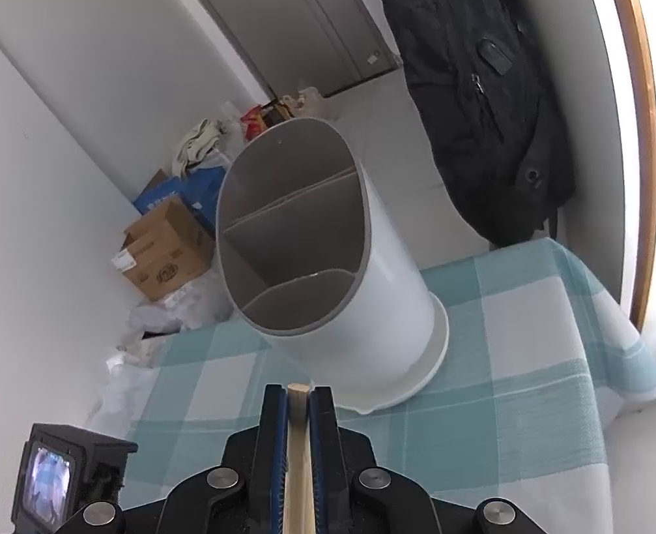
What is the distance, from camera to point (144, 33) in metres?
1.618

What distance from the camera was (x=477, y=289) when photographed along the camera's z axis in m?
0.299

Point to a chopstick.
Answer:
(297, 428)

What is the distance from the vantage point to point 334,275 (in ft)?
0.719

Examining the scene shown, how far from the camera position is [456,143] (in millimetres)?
417

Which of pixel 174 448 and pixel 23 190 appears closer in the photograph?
pixel 174 448

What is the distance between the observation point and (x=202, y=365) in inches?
15.89

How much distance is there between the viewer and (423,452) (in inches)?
8.98

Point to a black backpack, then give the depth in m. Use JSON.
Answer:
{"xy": [471, 57], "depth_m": 0.327}

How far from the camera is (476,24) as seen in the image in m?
0.309

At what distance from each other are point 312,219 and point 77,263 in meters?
1.144

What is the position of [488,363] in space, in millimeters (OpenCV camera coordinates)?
(108, 63, 249)

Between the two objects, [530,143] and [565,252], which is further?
[530,143]

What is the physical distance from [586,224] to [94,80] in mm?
1682

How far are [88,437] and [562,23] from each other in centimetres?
44.1

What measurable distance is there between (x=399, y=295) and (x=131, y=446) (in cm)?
17.2

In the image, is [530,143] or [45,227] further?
[45,227]

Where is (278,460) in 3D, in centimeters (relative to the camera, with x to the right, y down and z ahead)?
(-1.0, 4.2, 7.9)

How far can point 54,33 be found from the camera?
1.123 metres
